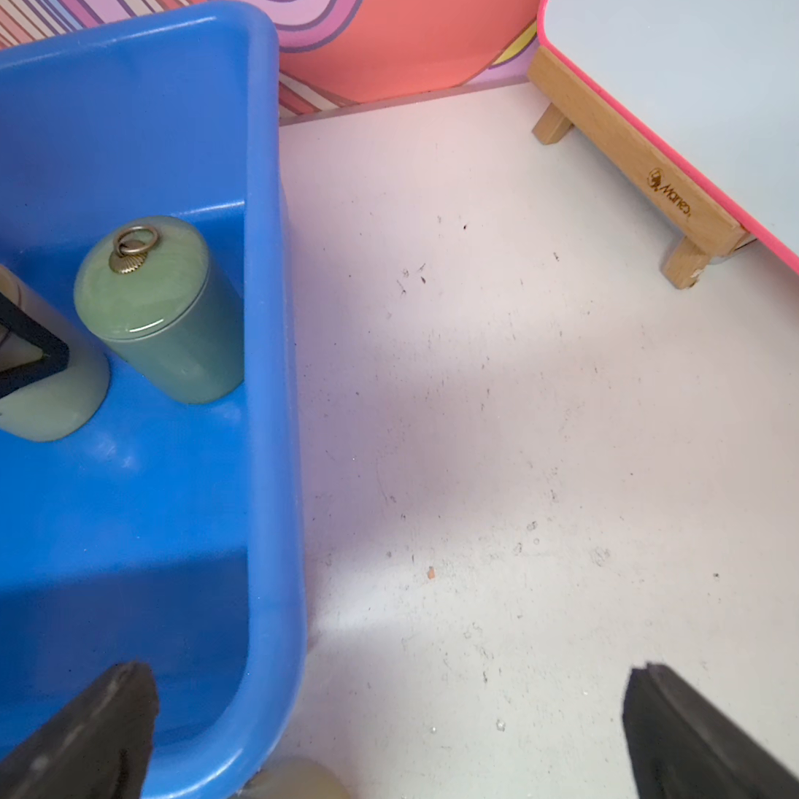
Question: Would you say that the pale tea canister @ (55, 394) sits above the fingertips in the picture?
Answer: yep

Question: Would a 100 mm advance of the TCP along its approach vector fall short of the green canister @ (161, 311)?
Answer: yep

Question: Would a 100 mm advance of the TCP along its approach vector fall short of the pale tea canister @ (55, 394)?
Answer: yep

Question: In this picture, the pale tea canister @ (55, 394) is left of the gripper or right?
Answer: left

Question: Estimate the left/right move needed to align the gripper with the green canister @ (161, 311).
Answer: left: 134 mm

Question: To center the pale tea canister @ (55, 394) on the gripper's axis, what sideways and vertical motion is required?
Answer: left: 229 mm, down: 46 mm

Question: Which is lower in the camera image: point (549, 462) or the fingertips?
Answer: the fingertips

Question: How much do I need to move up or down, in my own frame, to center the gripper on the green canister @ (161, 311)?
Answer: up: 14 mm

